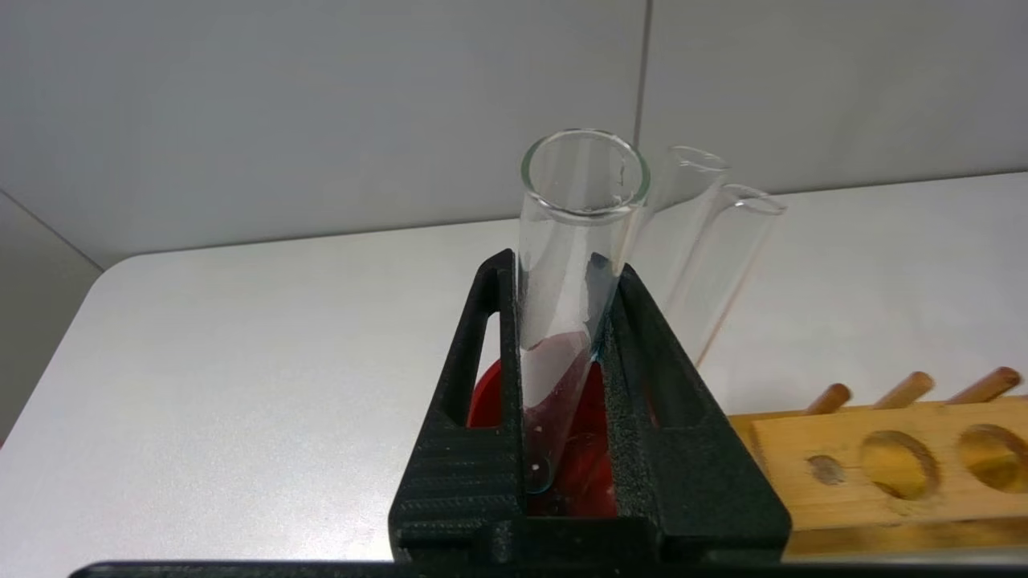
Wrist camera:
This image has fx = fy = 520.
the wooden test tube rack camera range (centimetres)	16.7
